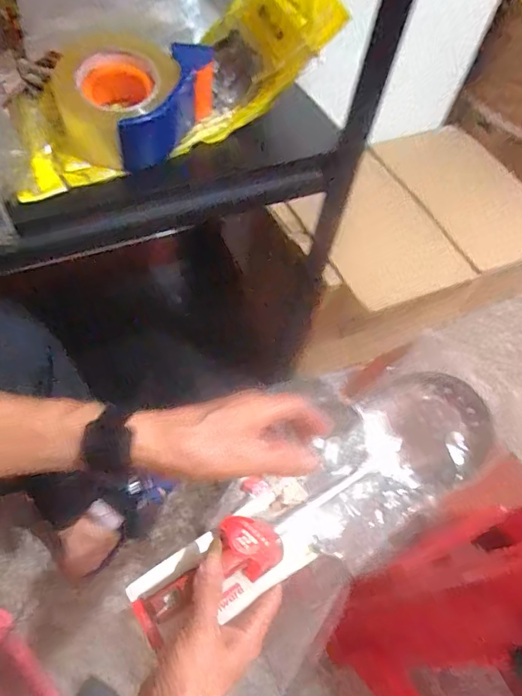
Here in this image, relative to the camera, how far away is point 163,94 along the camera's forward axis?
453 millimetres

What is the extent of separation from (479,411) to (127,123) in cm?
43.6

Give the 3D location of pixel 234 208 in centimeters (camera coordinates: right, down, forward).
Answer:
(-3.4, -15.0, 53.2)

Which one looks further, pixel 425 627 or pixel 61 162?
pixel 425 627

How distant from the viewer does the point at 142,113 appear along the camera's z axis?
0.446 metres

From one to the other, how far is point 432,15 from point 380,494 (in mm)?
660

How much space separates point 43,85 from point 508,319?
1.064 m

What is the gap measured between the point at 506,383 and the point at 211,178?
845mm

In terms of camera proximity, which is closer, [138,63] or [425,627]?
[138,63]

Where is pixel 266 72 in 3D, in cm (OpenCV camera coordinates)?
(0.1, -28.4, 52.3)

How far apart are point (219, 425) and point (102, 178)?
0.299m

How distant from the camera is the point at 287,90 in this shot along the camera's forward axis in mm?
544

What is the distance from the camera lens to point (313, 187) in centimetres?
56.0

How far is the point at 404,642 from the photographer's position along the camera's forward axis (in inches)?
21.22

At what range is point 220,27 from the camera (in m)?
0.553

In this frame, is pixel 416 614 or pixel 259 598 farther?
pixel 416 614

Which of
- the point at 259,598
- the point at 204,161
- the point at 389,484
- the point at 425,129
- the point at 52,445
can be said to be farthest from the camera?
the point at 425,129

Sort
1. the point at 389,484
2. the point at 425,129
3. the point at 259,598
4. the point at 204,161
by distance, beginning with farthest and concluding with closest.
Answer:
the point at 425,129 → the point at 204,161 → the point at 389,484 → the point at 259,598

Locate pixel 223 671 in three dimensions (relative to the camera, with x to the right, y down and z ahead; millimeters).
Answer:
(-29, 246, 314)

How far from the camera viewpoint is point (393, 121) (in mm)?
869

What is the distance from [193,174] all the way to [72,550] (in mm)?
553

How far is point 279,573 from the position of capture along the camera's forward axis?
15.13 inches

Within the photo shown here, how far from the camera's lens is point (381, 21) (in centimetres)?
44.2
